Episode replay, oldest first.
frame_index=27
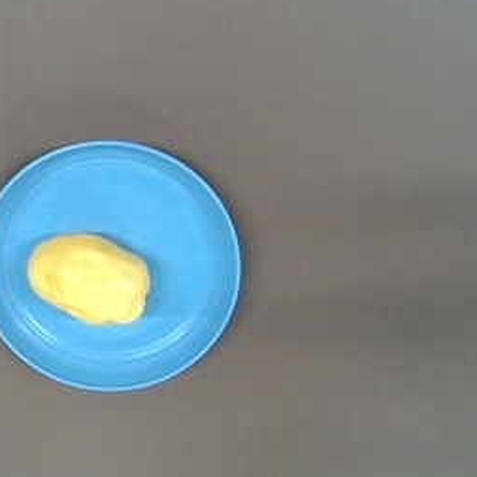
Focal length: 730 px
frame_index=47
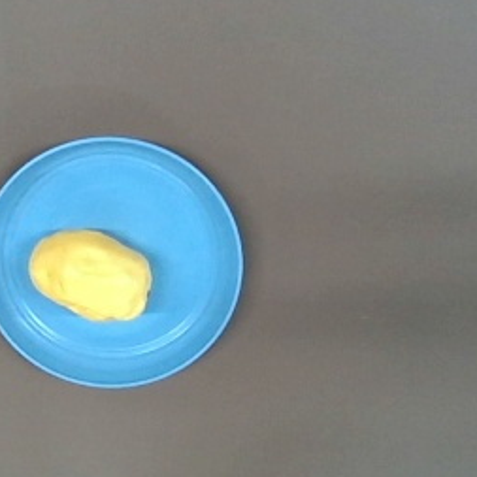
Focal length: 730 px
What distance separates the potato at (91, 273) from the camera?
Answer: approx. 0.518 m
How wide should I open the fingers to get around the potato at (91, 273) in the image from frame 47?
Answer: approx. 0.061 m
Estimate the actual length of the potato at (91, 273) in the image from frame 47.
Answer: approx. 0.089 m
